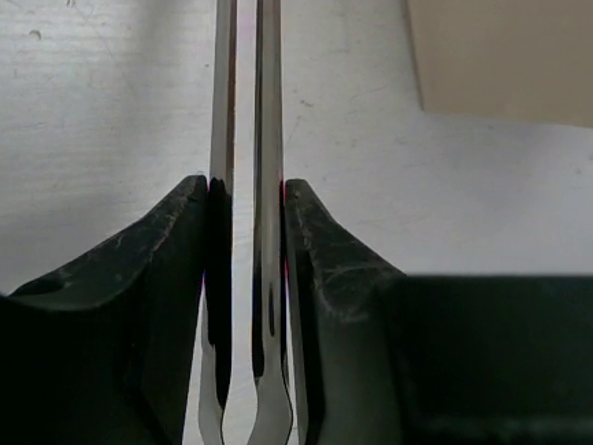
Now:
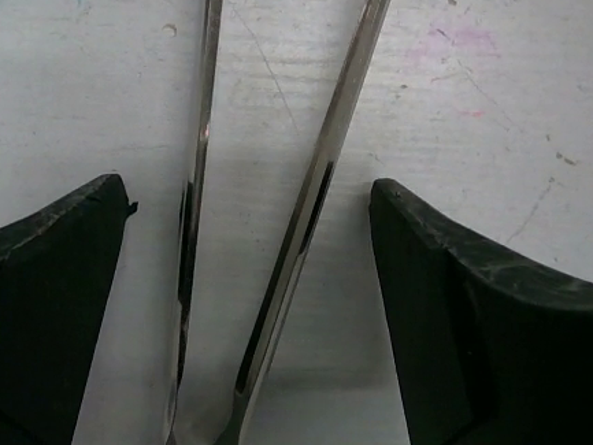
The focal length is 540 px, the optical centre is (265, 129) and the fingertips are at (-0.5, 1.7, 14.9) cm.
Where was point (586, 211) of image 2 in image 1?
[319, 134]
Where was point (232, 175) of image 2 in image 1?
[96, 138]
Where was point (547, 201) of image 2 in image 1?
[297, 131]
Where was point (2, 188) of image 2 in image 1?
out of view
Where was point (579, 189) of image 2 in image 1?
[315, 121]
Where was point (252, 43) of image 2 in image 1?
[100, 42]
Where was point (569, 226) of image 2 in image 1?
[311, 144]
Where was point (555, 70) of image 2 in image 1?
[296, 49]
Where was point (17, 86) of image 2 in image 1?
out of view
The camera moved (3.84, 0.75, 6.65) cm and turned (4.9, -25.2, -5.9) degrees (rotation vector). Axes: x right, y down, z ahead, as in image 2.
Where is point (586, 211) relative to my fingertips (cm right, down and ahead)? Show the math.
In image 1: (319, 134)
Lens distortion: small
With the camera's turn undone = (319, 134) rotated by (-4.9, 25.2, 5.9) degrees = (585, 206)
Parallax in y = 206 - 211 = -5 px, too small to triangulate
Depth: about 15.4 cm
Right of the camera: about 9.3 cm
Down from the camera: about 2.4 cm
From the fingertips = (right, down, depth) - fingertips = (9.3, 2.4, 15.4) - (-0.5, 1.7, 14.9) = (9.8, 0.7, 0.5) cm
Between the fingers? no
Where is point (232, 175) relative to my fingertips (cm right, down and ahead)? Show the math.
In image 1: (96, 138)
Lens distortion: small
With the camera's turn undone = (96, 138) rotated by (-4.9, 25.2, 5.9) degrees = (336, 179)
Parallax in x = 336 - 232 = 104 px
Pixels from centre = 336 - 265 = 71 px
Depth = (focal length * move right - pixels from centre * move ahead) / parallax = (540 * 3.84 - 71 * 6.65) / 104 = (2073.6 - 472.15) / 104 = 1601.45 / 104 = 15.4 cm
Right of the camera = (x - centre x) * depth / focal length = (232 - 265) * 15.4 / 540 = -0.9 cm
Down from the camera = (y - centre y) * depth / focal length = (175 - 129) * 15.4 / 540 = 1.3 cm
From the fingertips = (right, down, depth) - fingertips = (-0.9, 1.3, 15.4) - (-0.5, 1.7, 14.9) = (-0.4, -0.4, 0.5) cm
Between the fingers? maybe
